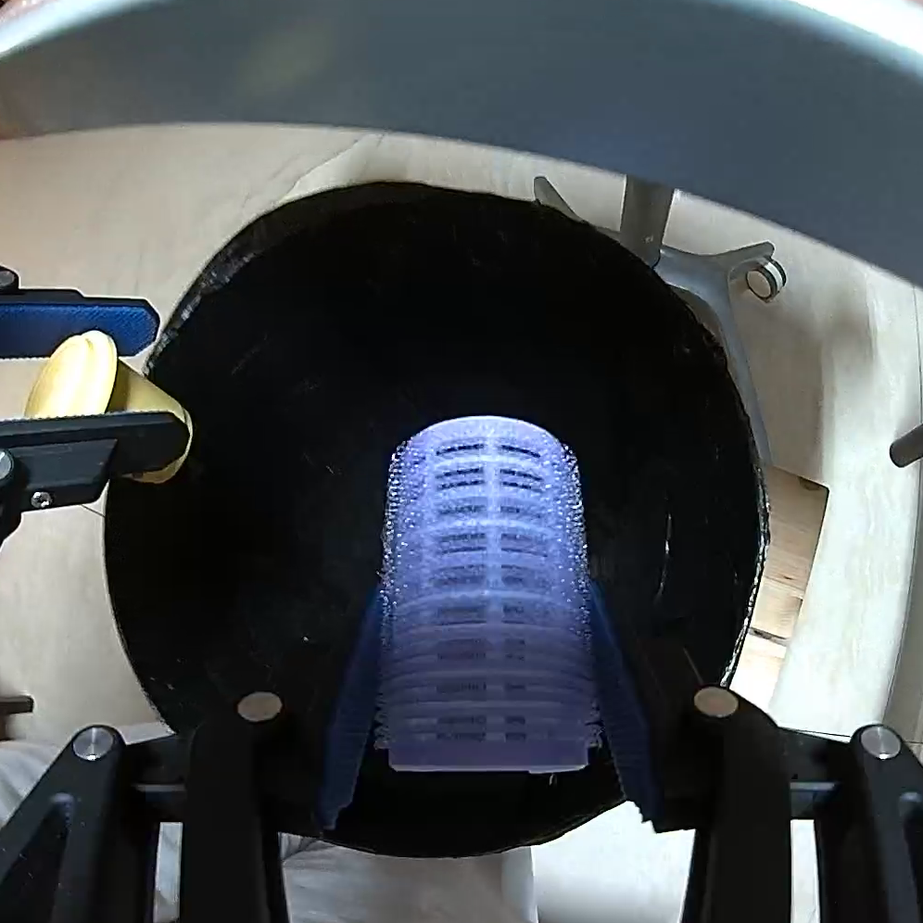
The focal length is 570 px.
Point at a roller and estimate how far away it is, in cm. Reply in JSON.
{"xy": [486, 579], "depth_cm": 10.3}
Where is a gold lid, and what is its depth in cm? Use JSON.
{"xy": [71, 385], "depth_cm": 10.3}
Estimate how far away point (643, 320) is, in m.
0.190
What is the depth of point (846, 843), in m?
0.052
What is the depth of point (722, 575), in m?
0.177
